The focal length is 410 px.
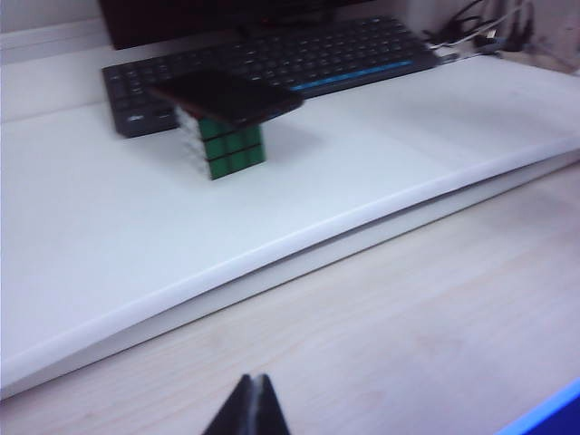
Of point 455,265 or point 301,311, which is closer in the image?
point 301,311

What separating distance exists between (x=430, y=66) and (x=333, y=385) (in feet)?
1.528

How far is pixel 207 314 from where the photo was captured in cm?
30.5

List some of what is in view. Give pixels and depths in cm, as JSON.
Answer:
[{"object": "phone", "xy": [227, 95], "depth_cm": 35.1}, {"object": "green-faced cube", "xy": [231, 149], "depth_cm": 36.8}]

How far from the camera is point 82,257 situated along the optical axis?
0.966ft

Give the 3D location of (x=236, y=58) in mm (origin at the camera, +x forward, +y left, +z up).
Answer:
(549, 81, 213)

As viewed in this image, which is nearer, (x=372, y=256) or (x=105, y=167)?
(x=372, y=256)

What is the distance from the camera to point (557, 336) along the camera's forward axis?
0.897 feet

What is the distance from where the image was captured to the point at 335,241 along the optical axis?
324 millimetres

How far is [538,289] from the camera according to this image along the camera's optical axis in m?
0.308

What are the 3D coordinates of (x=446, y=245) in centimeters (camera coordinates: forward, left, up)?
(35.5, -12.8, -2.3)

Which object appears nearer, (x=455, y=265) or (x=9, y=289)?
(x=9, y=289)

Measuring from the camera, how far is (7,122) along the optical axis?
0.553m

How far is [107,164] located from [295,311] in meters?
0.251

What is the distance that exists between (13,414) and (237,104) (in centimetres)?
26.2

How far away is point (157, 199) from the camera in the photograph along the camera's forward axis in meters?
0.351

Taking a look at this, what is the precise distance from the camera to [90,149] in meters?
0.453

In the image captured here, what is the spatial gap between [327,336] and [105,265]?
161mm
